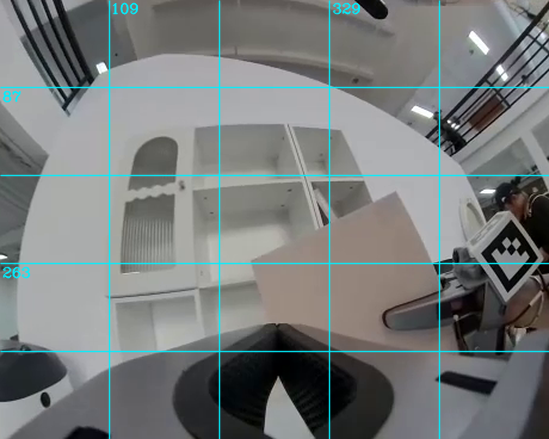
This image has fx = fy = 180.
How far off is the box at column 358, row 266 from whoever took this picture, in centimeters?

19.6 centimeters

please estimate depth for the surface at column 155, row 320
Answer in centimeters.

56.9 centimeters

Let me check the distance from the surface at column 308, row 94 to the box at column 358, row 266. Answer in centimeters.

153.9 centimeters

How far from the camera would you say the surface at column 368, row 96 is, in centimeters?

380.2 centimeters

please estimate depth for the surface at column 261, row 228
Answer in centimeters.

78.8 centimeters

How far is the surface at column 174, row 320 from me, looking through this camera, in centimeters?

58.5 centimeters

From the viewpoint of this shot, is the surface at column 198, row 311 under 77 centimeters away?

yes

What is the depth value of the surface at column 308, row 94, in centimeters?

129.8 centimeters

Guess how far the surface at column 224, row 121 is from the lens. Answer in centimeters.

101.4 centimeters

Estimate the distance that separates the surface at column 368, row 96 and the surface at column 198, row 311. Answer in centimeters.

541.6 centimeters

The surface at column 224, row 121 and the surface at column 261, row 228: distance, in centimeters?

71.8 centimeters

